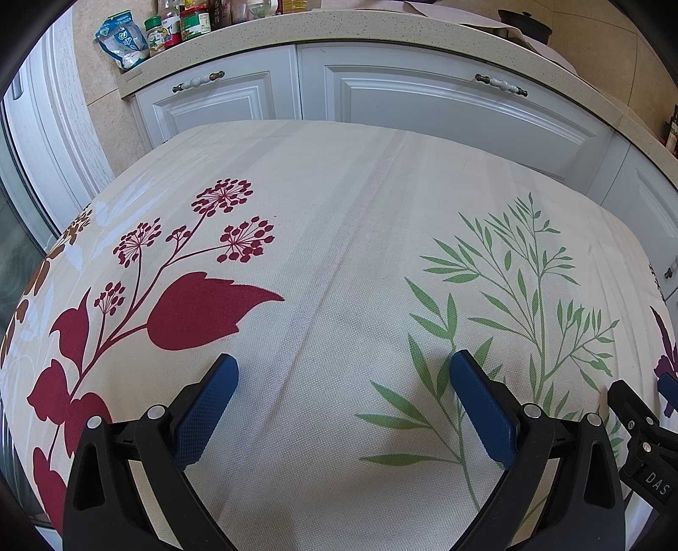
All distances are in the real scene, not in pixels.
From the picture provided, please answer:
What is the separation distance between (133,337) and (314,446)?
4.79 inches

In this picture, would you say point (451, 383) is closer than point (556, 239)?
Yes

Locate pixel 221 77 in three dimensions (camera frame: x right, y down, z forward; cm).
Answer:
(-22.9, -39.0, 33.3)

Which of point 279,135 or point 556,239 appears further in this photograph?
point 279,135

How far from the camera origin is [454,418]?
3.68 inches

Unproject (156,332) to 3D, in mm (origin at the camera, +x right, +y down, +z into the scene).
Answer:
(-106, 27, 118)

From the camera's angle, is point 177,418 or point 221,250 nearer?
point 177,418

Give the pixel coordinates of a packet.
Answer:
(123, 40)

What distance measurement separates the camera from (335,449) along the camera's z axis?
0.088 meters

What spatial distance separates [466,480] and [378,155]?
0.254 metres

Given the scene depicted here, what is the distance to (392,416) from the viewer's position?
9.6 centimetres

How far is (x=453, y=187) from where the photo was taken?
19.4 centimetres

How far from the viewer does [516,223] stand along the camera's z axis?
0.170 meters

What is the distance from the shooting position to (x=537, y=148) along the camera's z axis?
414mm

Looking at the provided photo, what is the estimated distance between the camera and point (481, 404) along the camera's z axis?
0.076 metres

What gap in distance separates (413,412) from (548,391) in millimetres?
77

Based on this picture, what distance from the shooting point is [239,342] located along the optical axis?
11.7cm

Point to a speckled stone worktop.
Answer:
(381, 36)

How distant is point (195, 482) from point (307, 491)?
50 millimetres

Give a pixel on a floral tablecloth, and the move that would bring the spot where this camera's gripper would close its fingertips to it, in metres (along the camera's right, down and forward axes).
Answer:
[360, 254], offset (0.011, -0.052, 0.018)
